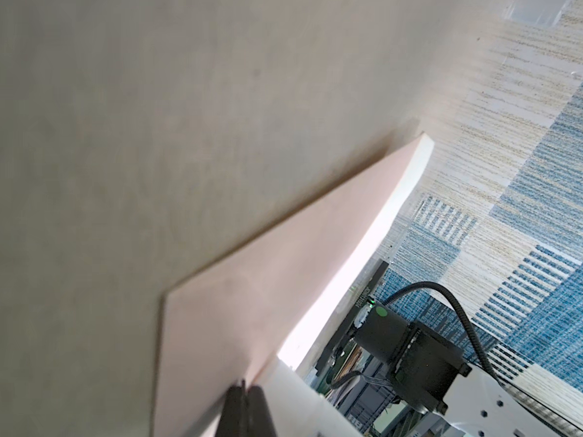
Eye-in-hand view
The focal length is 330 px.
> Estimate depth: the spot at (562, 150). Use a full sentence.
Along the camera's viewing axis, the spot at (562, 150) is 56.6 centimetres out.
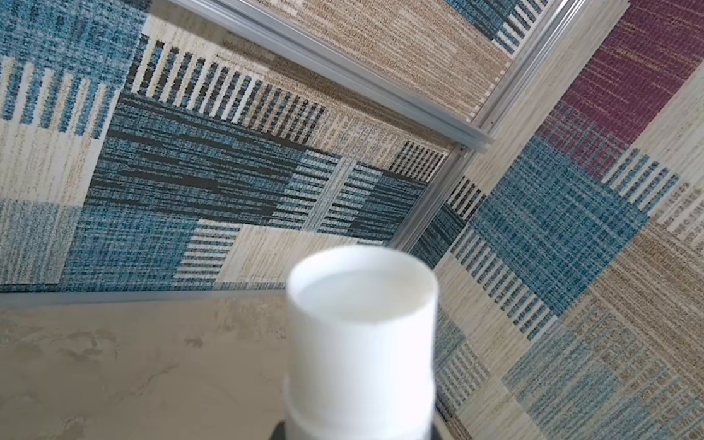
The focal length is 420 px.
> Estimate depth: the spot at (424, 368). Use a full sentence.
Along the camera's viewing axis, the spot at (424, 368) is 6.5 centimetres out.
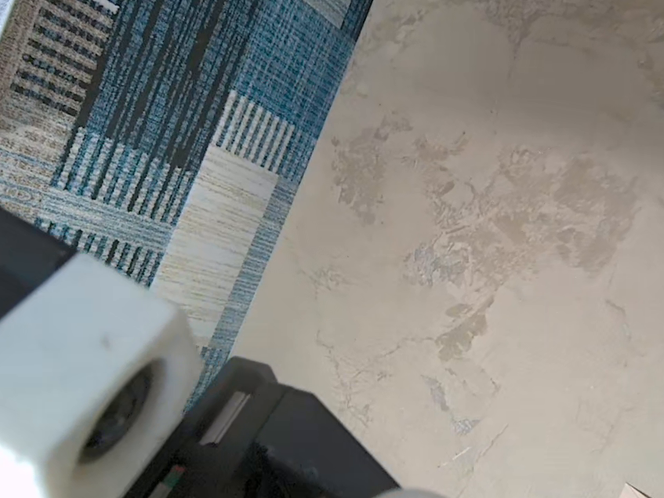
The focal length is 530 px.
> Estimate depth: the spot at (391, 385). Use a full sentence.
Along the camera's viewing axis, the spot at (391, 385) is 51.9 centimetres out.
